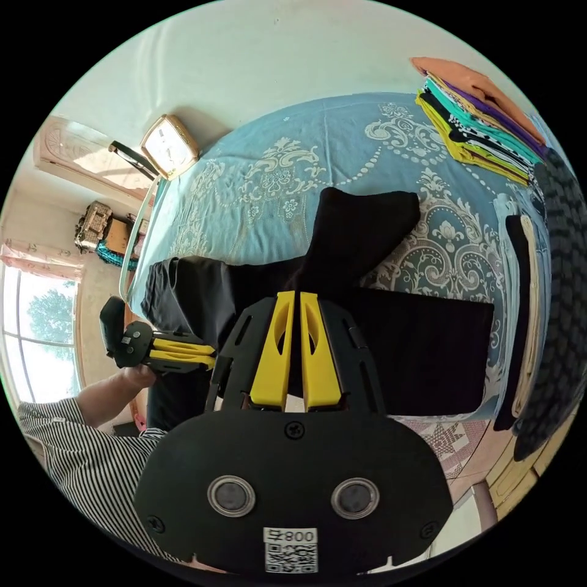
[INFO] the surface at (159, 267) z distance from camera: 0.525 metres
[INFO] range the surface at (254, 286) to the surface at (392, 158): 0.432 metres
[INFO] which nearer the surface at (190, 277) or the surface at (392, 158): the surface at (392, 158)
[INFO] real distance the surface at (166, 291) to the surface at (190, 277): 0.185 metres
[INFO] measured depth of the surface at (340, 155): 0.328 metres
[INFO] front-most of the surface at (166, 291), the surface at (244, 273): the surface at (244, 273)
